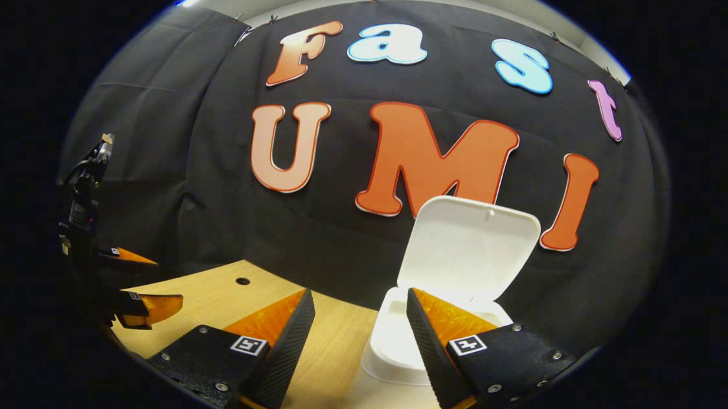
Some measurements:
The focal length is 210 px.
So which is further, point (524, 145) or point (245, 126)? Tell me briefly. I think point (245, 126).
Does the camera see point (471, 259) from a shorter distance than point (445, 68)? Yes
Say how far point (471, 259) is from point (524, 145). Tell me briefly. ~34.6 centimeters
What's the depth of point (346, 346) in this frame? Tell me briefly. It's about 38.7 centimeters away.
Tell me how far into the scene point (338, 277) sits, measured from the camera. Tell me briefly. Looks like 58.0 centimeters.
In the actual world, point (334, 69) is how far from point (445, 68)? Tell me briefly. Roughly 31.4 centimeters.
